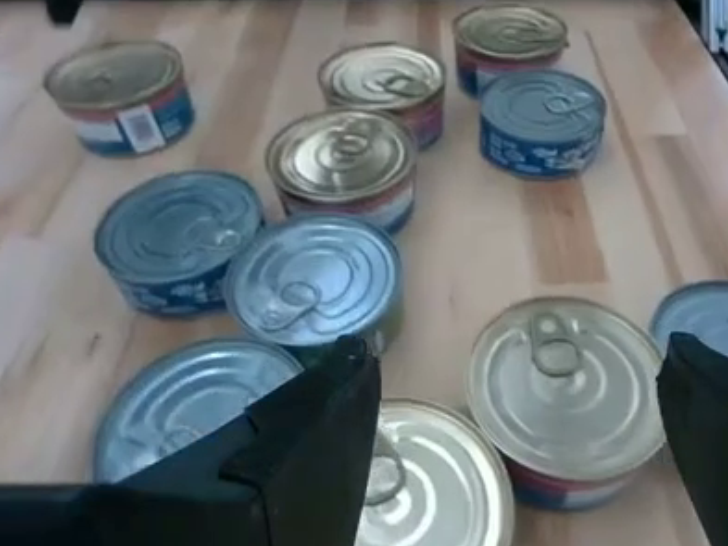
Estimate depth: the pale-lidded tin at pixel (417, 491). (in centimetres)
21.7
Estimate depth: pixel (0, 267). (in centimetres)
37.5
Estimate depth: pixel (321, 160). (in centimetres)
34.9
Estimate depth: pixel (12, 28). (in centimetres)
58.3
